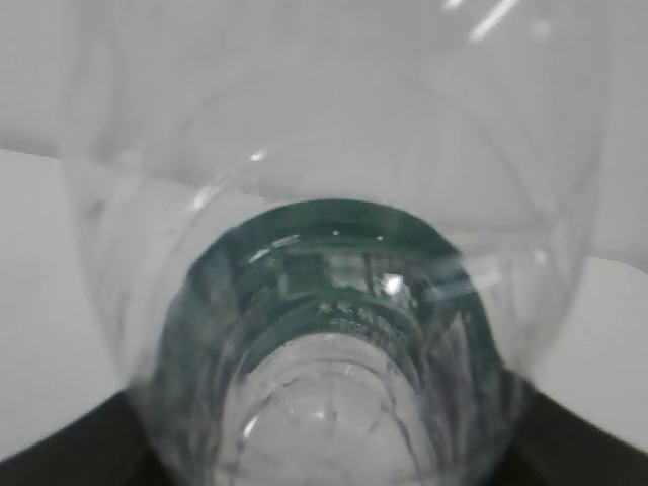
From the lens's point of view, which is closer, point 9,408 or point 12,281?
point 9,408

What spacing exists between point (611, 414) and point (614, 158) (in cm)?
21.4

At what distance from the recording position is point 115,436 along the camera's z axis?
0.069m

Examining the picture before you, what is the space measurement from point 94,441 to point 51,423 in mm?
215

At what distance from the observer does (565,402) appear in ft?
1.017

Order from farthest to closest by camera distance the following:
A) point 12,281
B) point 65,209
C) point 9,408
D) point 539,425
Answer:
point 65,209 > point 12,281 > point 9,408 > point 539,425

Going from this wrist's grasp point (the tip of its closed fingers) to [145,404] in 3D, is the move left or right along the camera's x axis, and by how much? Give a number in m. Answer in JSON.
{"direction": "left", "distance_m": 0.027}

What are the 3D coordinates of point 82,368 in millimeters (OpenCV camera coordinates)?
(-133, 78, 274)

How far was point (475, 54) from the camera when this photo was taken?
34.9 centimetres

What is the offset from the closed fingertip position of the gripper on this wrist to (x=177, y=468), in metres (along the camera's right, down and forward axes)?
(-0.023, 0.014, -0.040)

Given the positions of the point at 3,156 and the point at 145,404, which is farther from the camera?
the point at 3,156

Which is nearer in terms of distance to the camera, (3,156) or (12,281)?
(12,281)

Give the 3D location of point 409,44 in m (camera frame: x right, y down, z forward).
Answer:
(0.057, -0.124, 0.343)

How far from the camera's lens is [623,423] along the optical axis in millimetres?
301

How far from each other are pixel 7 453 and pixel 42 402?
0.029 m

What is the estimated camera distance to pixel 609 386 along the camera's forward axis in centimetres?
32.6

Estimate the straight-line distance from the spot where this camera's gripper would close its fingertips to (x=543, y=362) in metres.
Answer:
0.267

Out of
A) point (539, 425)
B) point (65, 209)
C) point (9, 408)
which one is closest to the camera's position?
point (539, 425)

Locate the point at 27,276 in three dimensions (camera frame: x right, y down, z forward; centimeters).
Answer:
(-19.3, 3.4, 32.5)

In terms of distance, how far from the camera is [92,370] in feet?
0.898

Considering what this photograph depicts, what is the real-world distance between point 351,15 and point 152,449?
1.058 ft

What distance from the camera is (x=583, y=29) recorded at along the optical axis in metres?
0.349

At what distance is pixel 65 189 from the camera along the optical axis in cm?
41.3

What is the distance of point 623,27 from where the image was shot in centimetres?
35.0

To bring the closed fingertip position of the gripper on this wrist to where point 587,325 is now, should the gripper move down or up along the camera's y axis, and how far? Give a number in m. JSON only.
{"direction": "down", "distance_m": 0.050}

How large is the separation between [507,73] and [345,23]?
0.120 m

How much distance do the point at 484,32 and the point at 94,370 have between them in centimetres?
32.1
